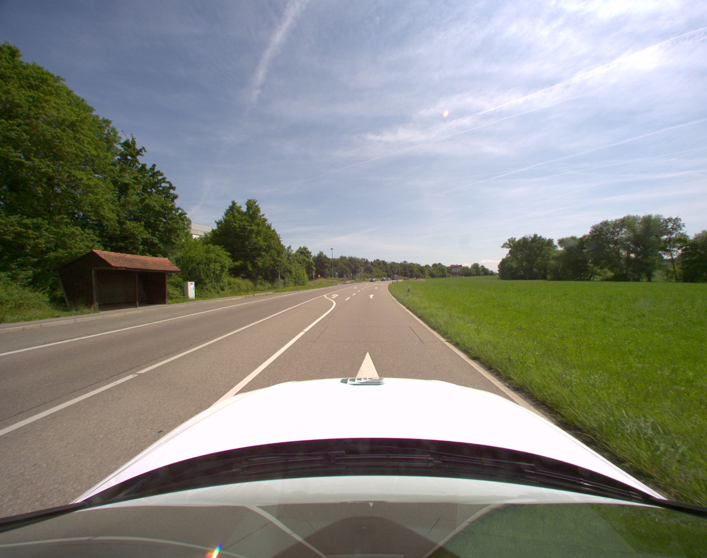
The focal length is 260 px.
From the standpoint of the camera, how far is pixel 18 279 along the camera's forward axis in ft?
39.8

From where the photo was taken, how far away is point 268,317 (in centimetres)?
1064

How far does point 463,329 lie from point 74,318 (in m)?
14.5

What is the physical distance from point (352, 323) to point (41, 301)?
14.8 metres

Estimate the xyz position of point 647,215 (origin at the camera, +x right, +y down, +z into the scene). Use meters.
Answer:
(75.05, -15.94, 68.63)

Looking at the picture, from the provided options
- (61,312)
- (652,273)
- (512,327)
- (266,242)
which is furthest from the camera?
(652,273)

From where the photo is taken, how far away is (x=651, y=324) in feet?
23.4

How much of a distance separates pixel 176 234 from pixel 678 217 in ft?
332

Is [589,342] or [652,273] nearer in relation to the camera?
[589,342]

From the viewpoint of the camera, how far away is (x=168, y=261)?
18006mm

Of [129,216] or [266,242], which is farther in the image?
[266,242]

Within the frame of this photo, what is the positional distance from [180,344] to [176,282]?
18053 mm

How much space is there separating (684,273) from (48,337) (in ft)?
329

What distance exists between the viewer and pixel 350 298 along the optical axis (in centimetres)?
2143

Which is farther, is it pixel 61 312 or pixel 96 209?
pixel 96 209

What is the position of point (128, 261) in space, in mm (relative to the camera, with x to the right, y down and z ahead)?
(-12942, -906, 14896)

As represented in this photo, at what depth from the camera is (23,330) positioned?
8.45 meters

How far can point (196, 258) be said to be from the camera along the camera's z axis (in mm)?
23074

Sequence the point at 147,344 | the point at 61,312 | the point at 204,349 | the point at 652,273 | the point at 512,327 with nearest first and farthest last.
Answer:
the point at 204,349, the point at 147,344, the point at 512,327, the point at 61,312, the point at 652,273

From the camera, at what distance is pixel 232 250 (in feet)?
118

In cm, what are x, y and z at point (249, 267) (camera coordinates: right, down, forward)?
(-1392, -126, 3378)

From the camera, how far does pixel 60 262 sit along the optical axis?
13.3m

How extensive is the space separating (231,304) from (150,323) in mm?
7418
